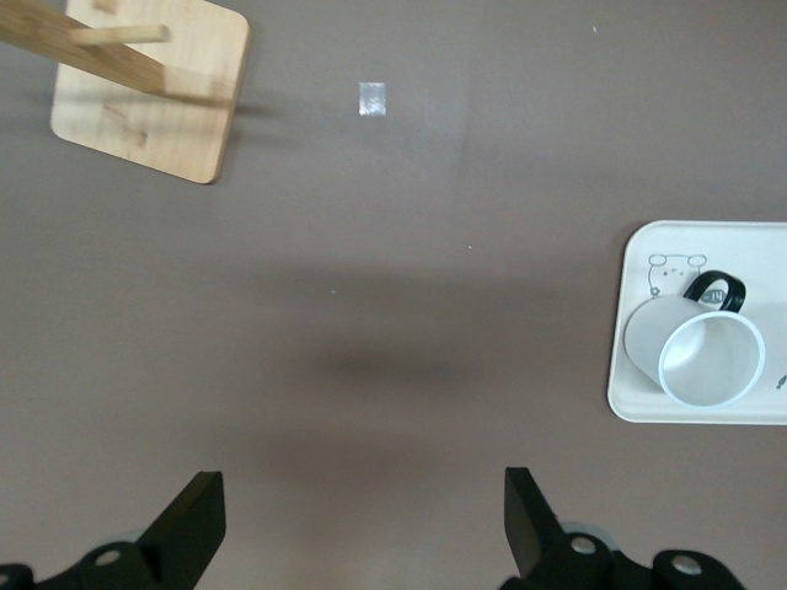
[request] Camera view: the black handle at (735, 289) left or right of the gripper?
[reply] It's right for the black handle at (735, 289).
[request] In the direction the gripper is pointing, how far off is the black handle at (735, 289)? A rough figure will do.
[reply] 27 cm along the approach axis.
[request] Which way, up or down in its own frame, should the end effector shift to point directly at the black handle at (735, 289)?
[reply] Move up.
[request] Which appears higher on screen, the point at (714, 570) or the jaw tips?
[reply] In the image, the jaw tips appear higher than the point at (714, 570).
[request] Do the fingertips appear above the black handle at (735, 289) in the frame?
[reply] No.
